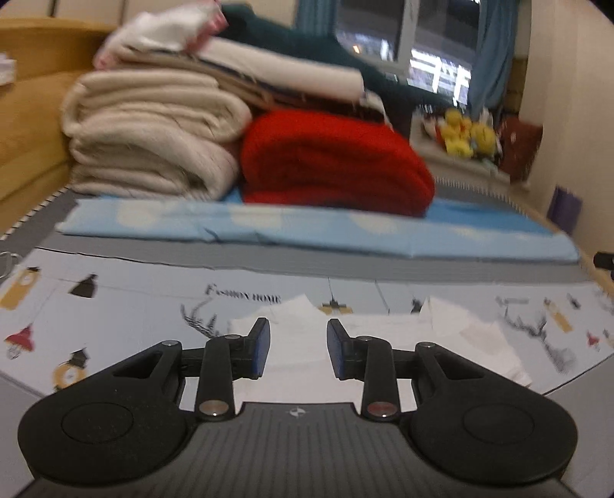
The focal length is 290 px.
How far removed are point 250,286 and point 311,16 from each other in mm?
1672

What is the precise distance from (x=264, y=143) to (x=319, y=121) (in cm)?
15.9

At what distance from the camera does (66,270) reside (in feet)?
1.395

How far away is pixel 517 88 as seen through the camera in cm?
135.4

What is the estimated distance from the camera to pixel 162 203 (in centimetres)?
65.0

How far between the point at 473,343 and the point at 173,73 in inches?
36.65

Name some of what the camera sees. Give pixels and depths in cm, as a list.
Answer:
- white garment (453, 337): 43.0 cm
- folded light blue cloth (307, 226): 65.7 cm
- red blanket (334, 165): 69.9 cm
- printed bedsheet (127, 307): 39.3 cm

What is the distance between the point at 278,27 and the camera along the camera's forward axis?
2.292ft

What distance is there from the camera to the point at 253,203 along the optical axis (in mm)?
740

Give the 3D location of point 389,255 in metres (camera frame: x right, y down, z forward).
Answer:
(0.206, -0.002, 0.633)

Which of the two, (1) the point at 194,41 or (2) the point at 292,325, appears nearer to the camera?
(2) the point at 292,325

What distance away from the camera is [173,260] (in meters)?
0.513

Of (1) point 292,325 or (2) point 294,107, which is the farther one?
(2) point 294,107

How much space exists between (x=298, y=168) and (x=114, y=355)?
23.34 inches

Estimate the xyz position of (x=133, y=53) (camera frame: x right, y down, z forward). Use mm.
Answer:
(-457, -557, 533)

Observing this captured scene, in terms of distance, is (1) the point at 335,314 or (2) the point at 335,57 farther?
(2) the point at 335,57

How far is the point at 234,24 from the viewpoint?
647 mm

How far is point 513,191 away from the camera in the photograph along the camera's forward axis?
1.288m
